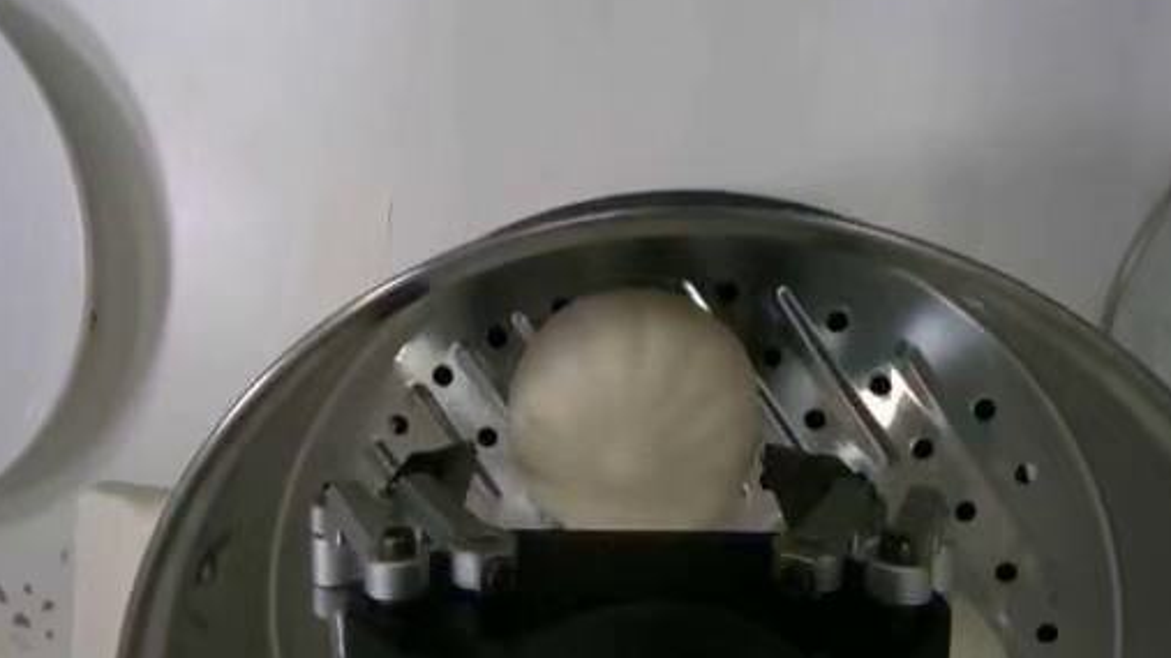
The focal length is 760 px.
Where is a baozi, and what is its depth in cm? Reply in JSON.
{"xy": [631, 407], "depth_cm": 20.4}
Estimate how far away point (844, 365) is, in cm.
23.9
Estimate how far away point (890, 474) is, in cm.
24.2
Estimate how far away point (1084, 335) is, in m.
0.160
